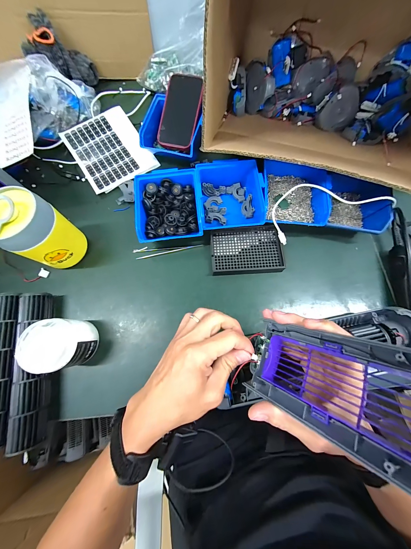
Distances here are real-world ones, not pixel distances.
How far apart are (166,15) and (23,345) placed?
718 millimetres

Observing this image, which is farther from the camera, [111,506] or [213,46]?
[213,46]

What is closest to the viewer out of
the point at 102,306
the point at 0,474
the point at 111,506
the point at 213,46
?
the point at 111,506

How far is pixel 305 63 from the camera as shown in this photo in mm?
411

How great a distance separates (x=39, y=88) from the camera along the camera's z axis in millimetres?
371

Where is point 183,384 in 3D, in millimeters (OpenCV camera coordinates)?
(-22, 112, 198)

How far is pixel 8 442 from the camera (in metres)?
0.272

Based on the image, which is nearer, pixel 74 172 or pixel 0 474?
pixel 74 172

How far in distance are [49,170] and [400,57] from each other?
76.5 cm

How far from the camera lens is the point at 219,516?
30.7 centimetres

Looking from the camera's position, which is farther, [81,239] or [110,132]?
[110,132]

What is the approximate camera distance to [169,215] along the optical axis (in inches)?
15.06

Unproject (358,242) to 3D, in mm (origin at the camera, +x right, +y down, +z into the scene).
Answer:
(310, -64, 394)

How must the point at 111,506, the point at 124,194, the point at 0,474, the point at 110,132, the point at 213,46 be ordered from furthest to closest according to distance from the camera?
the point at 0,474, the point at 110,132, the point at 124,194, the point at 213,46, the point at 111,506

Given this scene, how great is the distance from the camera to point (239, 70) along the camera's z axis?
398 millimetres

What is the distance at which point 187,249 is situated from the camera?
1.286ft

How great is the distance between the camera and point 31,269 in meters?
0.388

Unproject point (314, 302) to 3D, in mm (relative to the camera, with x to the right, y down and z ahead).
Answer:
(202, 52, 360)

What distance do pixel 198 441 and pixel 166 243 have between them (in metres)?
0.403

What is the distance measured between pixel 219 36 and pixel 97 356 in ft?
1.746

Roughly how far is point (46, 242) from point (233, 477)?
19.55 inches

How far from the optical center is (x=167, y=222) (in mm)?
380

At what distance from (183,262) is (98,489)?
1.064ft
